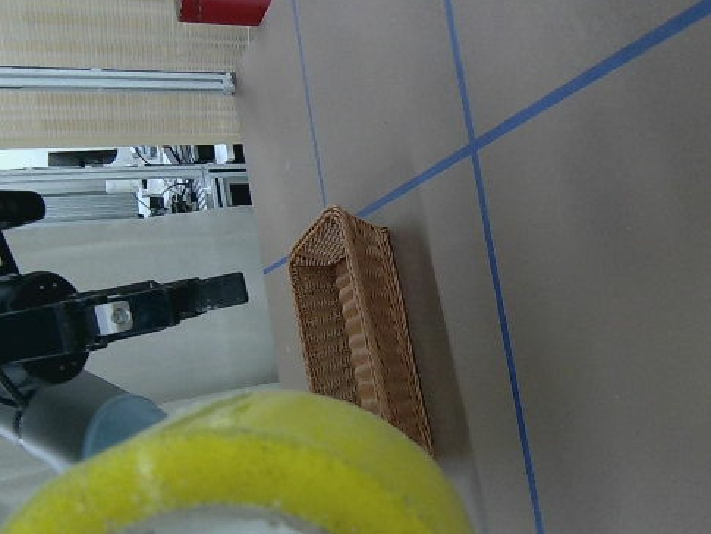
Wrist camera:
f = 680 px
- If I'm looking through this camera, how far away is the surface at (x=614, y=204)? Round it.
- It's about 46 cm away.
- between the surface at (x=664, y=78) and the surface at (x=3, y=30) which is further from camera
- The surface at (x=3, y=30) is the more distant one.
- Depth to the surface at (x=708, y=270), please. Round it.
- About 40 cm from the camera.
- Is the surface at (x=167, y=439) less than 6.6 cm out from the lens? Reply YES or NO.
- NO
- Now determine: the surface at (x=210, y=104) or the surface at (x=642, y=99), which is farther from the camera?
- It would be the surface at (x=210, y=104).
